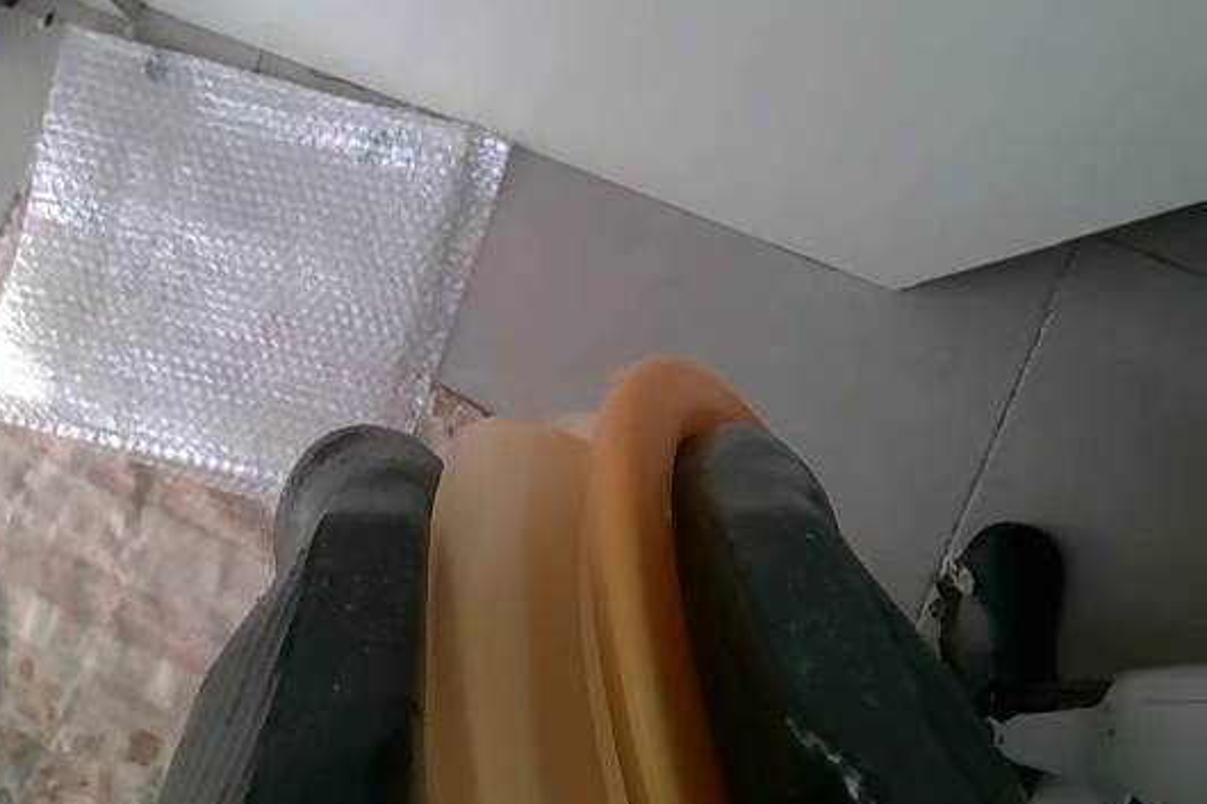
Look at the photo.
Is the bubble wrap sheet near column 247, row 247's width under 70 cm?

Yes.

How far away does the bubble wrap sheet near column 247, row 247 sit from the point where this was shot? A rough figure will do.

That's 63 cm.

